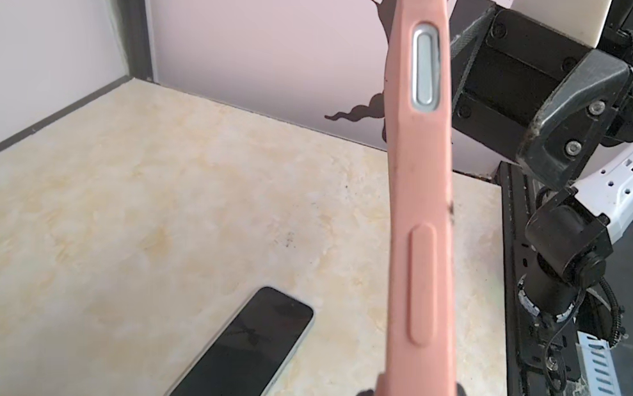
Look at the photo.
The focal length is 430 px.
(1) Which lies at the greater depth: the spot at pixel (529,5) or the loose phone at pixel (240,362)?
Solution: I'd go with the loose phone at pixel (240,362).
(2) Depth to the spot at pixel (207,305), please. Measure in m.
Solution: That's 0.507 meters.
(3) distance camera the spot at pixel (199,41)
Measure in m.
Solution: 0.867 meters from the camera.
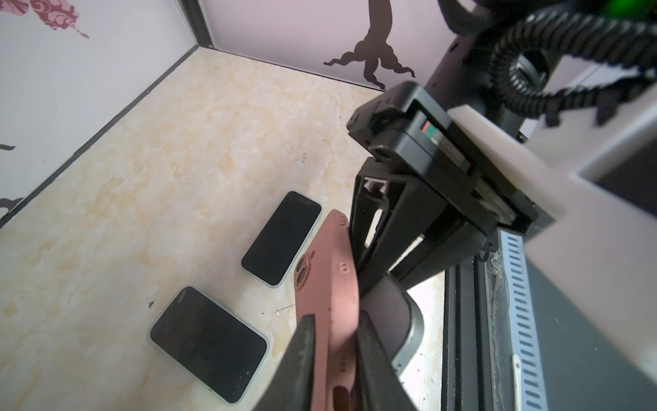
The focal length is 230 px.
(4) Which lies at the greater depth: the spot at pixel (123,118) or the pink phone case at pixel (327,285)?
Solution: I'd go with the spot at pixel (123,118).
(5) Depth to the spot at pixel (321,31), please. Measure in m.
Solution: That's 0.596 meters.
(6) distance camera the spot at pixel (188,197)
Measure in m.
Solution: 0.412 meters from the camera.
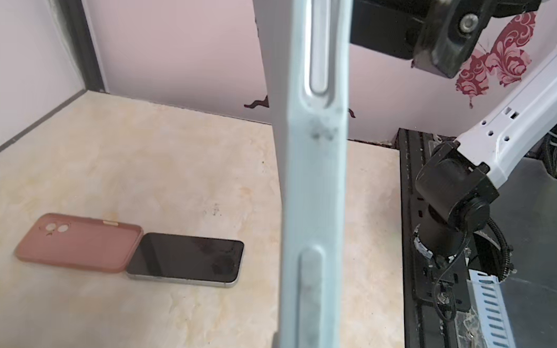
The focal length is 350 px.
(7) Which lies at the greater depth: the spot at pixel (3,251) or the spot at pixel (23,322)?
Solution: I'd go with the spot at pixel (3,251).
(8) Depth to the bare phone at pixel (185,257), please. Measure in m.
Solution: That's 0.480 meters.
(9) distance camera the spot at pixel (526,134)
Measure in m.
Solution: 0.386 meters from the camera.
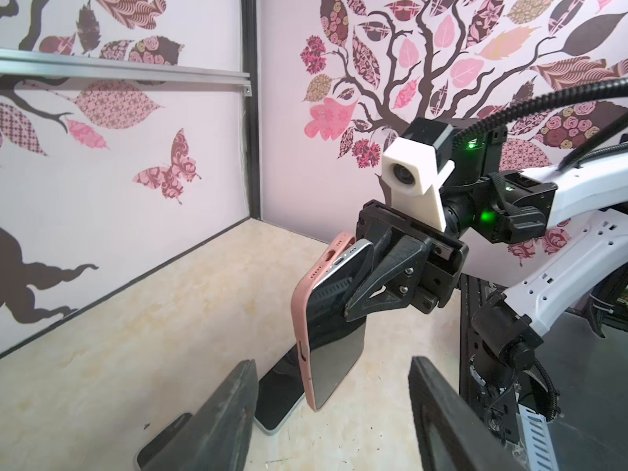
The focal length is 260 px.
(10) Which lies at the greater depth: the spot at pixel (138,283) or the phone at pixel (332,358)?
Solution: I'd go with the spot at pixel (138,283).
(11) Depth to the spot at pixel (234,142), please. Measure in m.
Solution: That's 0.877 meters.
(12) distance camera the spot at pixel (31,143)
Measure in m.
Solution: 0.476 meters from the camera.
